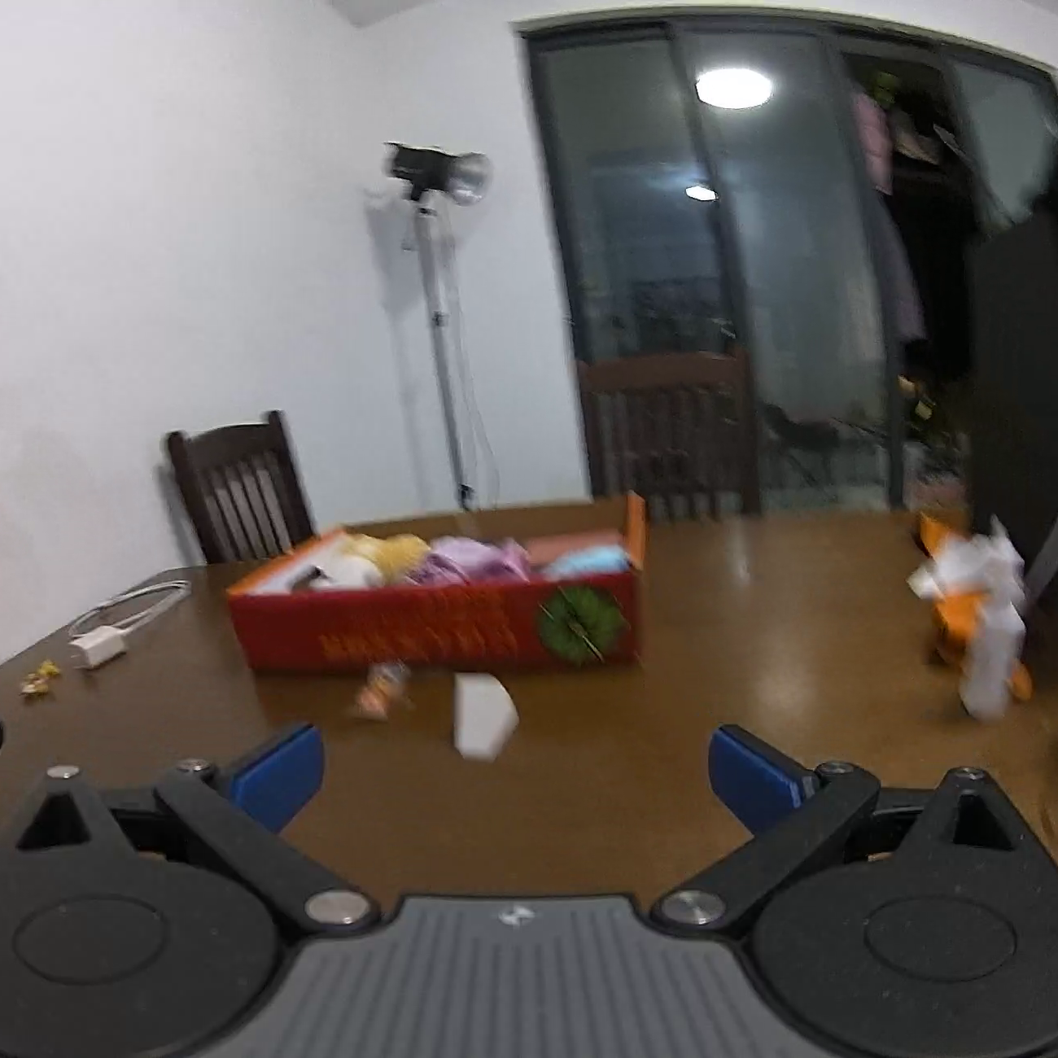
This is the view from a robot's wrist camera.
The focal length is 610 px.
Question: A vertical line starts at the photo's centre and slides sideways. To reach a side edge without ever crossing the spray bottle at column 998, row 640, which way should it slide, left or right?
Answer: left

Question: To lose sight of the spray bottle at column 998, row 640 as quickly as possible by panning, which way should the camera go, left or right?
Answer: left

